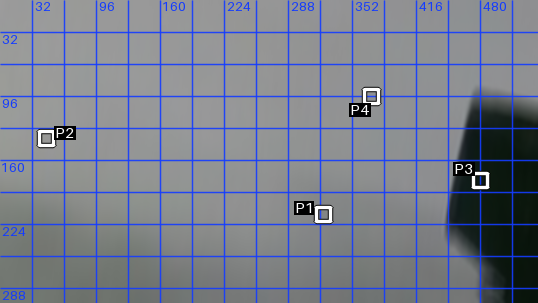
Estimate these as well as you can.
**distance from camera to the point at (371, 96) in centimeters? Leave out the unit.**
17.9

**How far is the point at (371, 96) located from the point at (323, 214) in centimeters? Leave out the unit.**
4.4

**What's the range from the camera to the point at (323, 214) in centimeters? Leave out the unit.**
15.1

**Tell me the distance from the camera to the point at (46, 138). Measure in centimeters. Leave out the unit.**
14.8

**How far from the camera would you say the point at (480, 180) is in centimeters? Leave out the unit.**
9.5

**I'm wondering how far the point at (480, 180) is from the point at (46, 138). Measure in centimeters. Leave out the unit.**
10.1

